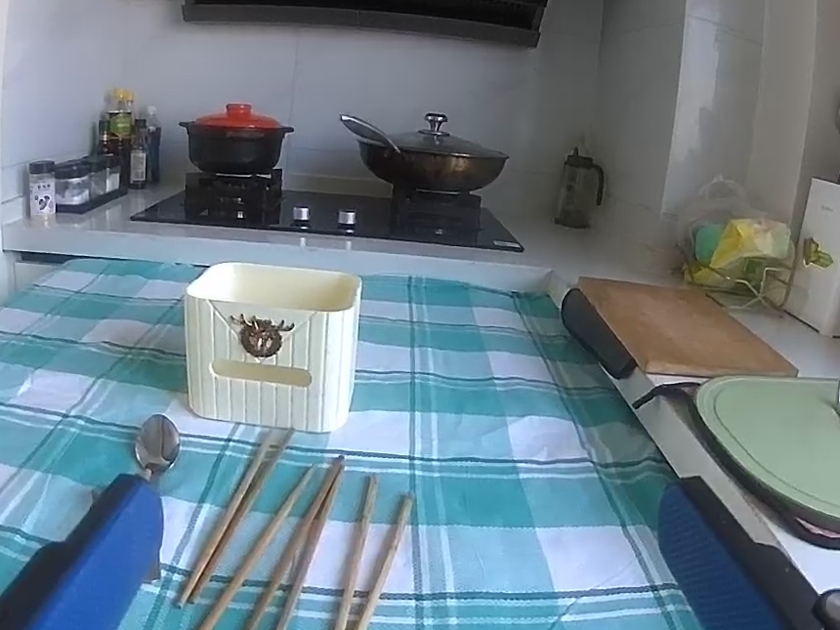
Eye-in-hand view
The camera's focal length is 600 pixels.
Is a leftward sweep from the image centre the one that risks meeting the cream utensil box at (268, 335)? yes
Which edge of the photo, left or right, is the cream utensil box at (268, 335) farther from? right
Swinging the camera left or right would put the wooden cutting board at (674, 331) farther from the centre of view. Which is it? left
